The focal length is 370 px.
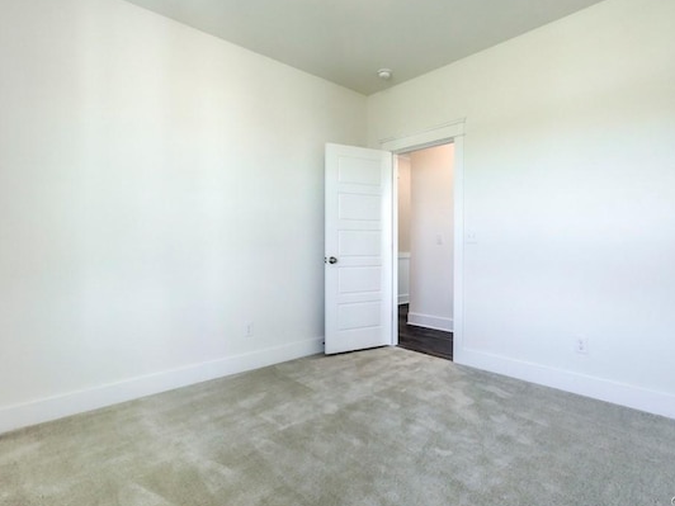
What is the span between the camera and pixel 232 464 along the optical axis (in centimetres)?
188

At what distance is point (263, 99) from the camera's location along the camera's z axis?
340 centimetres

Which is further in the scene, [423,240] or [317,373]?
[423,240]

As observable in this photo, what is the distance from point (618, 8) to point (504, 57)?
79 cm

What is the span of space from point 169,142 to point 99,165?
514 millimetres

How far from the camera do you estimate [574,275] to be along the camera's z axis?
273cm

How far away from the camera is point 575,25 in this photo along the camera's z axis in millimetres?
2667

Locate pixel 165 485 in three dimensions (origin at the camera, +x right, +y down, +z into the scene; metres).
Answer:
(-0.78, 1.06, 1.74)

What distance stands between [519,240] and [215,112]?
107 inches

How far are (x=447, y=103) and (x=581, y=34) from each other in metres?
1.13

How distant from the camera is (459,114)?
11.1 feet

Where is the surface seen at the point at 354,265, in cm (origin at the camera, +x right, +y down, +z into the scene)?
(18, 13, 381)

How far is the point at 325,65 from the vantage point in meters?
3.52

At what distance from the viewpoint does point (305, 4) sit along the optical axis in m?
2.62

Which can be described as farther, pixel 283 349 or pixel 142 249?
pixel 283 349

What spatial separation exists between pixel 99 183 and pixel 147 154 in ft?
1.28

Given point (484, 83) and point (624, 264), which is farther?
point (484, 83)

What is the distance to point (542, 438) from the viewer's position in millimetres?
2085

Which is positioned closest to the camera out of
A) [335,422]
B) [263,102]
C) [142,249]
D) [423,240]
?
[335,422]

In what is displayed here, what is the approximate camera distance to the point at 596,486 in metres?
1.68

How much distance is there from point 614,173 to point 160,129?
327 centimetres

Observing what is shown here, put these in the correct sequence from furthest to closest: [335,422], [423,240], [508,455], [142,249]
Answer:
[423,240] > [142,249] > [335,422] > [508,455]

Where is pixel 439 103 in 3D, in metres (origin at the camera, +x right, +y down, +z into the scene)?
(0.98, -1.44, 3.55)
